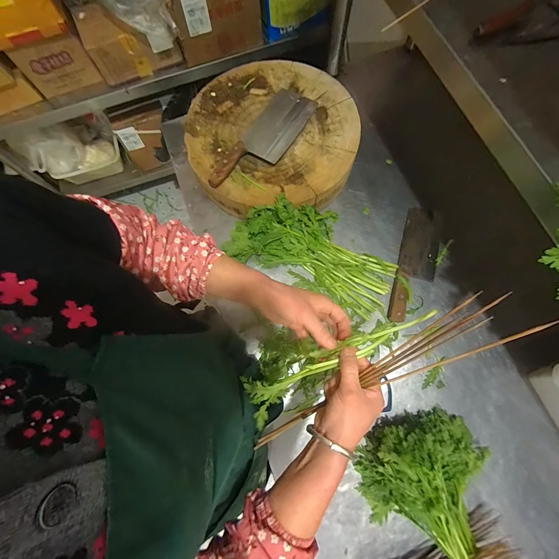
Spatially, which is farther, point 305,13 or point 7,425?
point 305,13

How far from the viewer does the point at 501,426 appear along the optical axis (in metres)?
0.538

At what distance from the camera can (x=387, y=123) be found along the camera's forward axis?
0.770 metres

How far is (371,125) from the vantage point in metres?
0.747

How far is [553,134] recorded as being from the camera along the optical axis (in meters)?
0.379

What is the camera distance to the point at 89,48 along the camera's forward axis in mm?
905

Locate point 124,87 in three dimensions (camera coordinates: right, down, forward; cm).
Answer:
(-58.3, -71.9, 101.5)

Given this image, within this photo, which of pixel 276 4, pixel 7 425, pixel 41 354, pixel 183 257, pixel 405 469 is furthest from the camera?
pixel 276 4

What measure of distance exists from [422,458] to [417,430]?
4.2 cm

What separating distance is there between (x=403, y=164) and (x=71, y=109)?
1209 millimetres

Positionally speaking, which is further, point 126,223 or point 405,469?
point 405,469

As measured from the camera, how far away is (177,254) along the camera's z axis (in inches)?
14.74

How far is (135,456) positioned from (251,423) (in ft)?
0.884

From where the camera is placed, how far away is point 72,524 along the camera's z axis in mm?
166

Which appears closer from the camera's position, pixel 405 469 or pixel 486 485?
pixel 405 469

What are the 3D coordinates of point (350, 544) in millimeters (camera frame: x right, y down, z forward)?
(129, 484, 493)

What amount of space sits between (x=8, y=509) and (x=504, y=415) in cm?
73.2

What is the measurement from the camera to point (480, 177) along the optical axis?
659 millimetres

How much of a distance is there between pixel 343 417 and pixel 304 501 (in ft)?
0.324

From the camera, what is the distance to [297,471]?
1.058 ft

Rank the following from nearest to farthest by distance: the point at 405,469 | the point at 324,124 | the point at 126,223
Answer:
the point at 126,223 < the point at 405,469 < the point at 324,124

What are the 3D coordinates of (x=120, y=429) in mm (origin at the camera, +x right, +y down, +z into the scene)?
(-116, 109, 196)

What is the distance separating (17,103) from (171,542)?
1.449 metres
